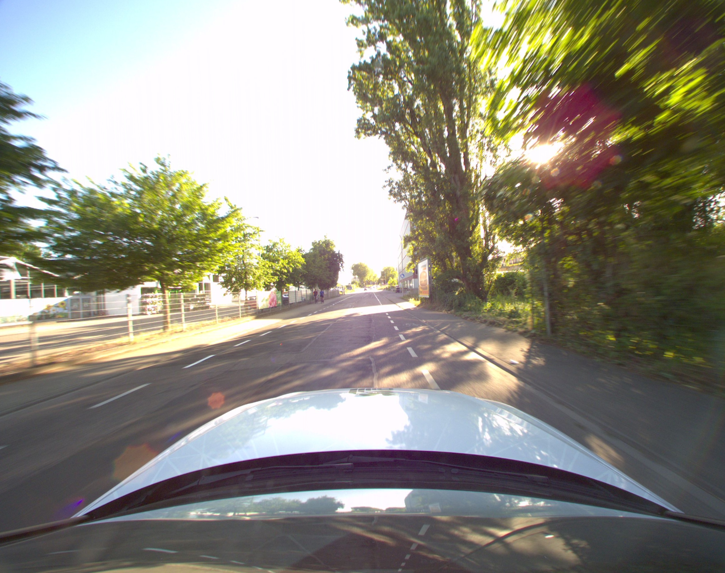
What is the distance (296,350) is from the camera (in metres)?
6.91

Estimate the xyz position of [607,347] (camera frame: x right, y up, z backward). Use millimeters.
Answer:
(4418, -1136, -5001)

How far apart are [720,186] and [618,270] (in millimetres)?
1622

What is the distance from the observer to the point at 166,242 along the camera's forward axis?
8.95 metres

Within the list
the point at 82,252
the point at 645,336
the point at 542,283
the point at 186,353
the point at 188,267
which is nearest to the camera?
the point at 645,336

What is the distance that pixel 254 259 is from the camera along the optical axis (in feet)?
59.9

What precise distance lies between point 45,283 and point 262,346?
786cm

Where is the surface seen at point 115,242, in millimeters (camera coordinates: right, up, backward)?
(-9586, 1599, -10299)

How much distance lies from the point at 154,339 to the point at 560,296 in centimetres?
1289

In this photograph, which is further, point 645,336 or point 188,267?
point 188,267

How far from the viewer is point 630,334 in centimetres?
485

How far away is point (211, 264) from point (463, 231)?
1506 cm

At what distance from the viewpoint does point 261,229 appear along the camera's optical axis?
1885 centimetres

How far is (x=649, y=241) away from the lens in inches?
185

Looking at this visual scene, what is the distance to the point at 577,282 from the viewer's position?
18.5 feet

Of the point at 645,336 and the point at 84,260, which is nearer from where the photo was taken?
the point at 645,336

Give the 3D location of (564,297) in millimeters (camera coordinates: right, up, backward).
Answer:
(4528, -291, -6234)

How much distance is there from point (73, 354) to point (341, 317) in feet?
32.8

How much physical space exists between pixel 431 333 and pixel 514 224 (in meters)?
4.12

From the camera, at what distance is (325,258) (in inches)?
2088

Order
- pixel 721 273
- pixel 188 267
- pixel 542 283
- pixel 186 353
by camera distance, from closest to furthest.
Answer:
1. pixel 721 273
2. pixel 542 283
3. pixel 186 353
4. pixel 188 267

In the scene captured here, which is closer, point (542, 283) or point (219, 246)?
point (542, 283)

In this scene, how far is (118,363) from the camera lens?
6.97 metres
